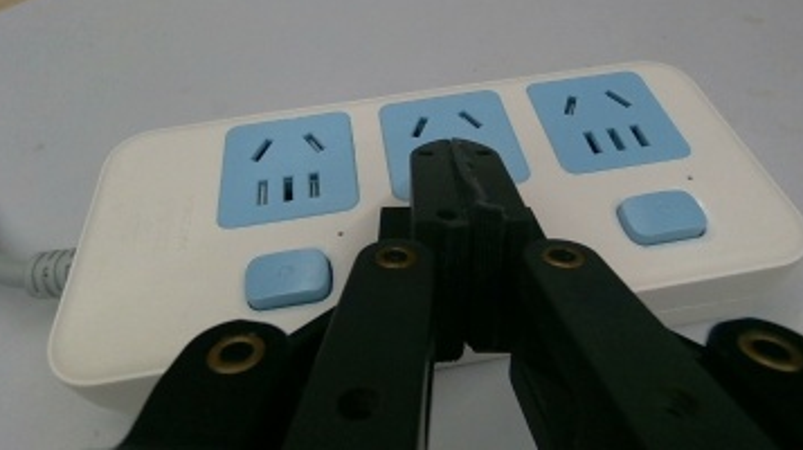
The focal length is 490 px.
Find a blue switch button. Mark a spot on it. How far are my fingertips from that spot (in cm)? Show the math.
Where the fingertips would meet: at (458, 212), depth ~ 11.4 cm
Blue switch button: at (662, 219), depth ~ 10.9 cm
Ahead = object depth - fingertip depth = 10.9 - 11.4 = -0.5 cm
Right of the fingertips ~ 4.6 cm
Down from the fingertips ~ 0.1 cm
Distance = sqrt(ahead**2 + right**2 + down**2) = sqrt((-0.5)**2 + 4.6**2 + 0.1**2) = 4.6 cm
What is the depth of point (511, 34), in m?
0.20
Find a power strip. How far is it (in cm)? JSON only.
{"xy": [232, 223], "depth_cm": 11.6}
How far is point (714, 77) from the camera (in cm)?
18.0
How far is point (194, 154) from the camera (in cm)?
13.1
